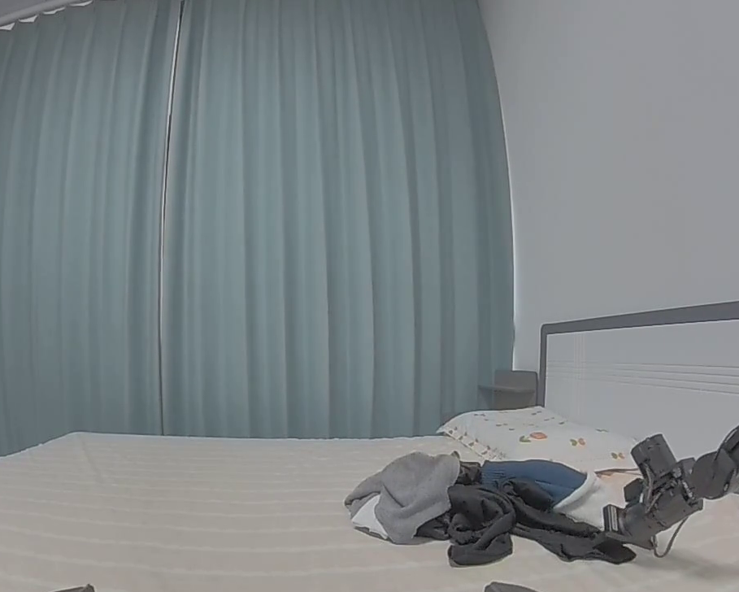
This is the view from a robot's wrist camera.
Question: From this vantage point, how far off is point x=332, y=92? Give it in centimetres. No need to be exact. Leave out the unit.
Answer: 209

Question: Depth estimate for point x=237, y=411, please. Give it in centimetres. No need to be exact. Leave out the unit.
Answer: 177

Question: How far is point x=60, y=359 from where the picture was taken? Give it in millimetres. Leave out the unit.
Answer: 1668

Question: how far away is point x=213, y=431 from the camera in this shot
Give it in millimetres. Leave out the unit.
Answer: 1738

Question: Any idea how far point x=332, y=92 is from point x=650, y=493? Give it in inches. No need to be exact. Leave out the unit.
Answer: 83

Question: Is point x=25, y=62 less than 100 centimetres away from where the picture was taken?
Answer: no

